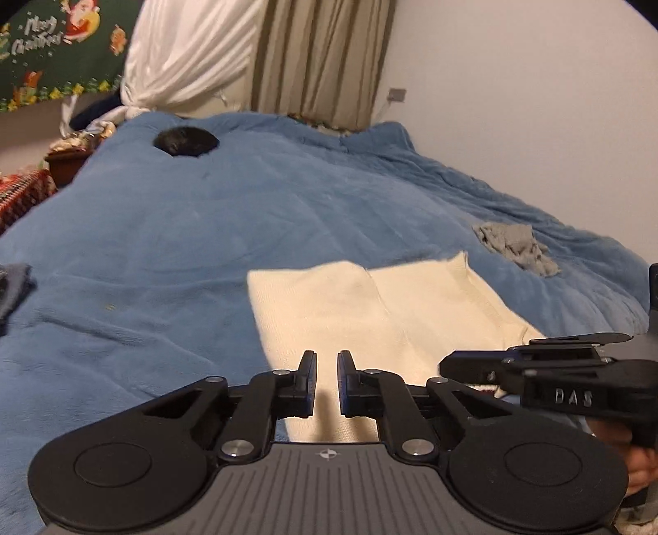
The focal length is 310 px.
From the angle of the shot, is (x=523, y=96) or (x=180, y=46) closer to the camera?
(x=523, y=96)

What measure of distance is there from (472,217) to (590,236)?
45.0 cm

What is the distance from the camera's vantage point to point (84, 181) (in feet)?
1.712

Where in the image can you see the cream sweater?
(341,313)

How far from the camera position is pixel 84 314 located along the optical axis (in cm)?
21.4

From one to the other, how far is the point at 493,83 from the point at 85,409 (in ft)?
5.401

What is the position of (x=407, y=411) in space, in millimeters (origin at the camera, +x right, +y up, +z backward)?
(21, -34, -77)

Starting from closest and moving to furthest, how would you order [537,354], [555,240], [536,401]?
[536,401] < [537,354] < [555,240]

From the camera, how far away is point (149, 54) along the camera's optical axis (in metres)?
1.136

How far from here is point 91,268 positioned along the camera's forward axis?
279 millimetres

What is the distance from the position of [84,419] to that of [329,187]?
57.7cm

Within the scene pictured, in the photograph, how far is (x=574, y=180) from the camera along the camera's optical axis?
826 millimetres

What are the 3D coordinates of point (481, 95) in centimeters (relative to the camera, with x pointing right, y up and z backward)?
(71.8, 91.1, -111.9)

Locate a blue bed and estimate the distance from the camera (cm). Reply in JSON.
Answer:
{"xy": [185, 231], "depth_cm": 41.4}

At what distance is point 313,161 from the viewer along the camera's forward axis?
0.768 m

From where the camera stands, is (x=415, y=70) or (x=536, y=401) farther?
(x=415, y=70)

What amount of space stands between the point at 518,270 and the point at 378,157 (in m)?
1.215

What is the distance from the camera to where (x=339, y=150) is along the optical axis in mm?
1508

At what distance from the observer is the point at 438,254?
0.427 meters
